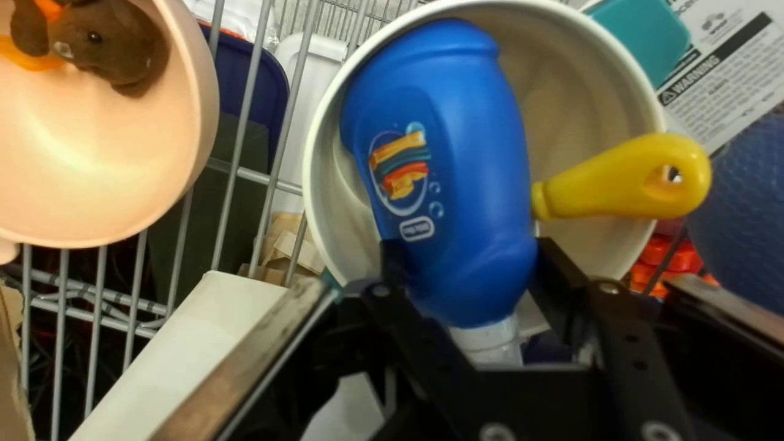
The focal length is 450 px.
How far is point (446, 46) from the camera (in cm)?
14.3
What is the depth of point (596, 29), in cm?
13.9
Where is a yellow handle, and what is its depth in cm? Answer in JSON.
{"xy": [616, 185], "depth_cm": 14.6}
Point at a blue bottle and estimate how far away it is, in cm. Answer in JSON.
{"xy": [431, 123], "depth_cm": 14.4}
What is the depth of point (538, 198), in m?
0.167
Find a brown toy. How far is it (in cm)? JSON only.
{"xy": [99, 34], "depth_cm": 16.7}
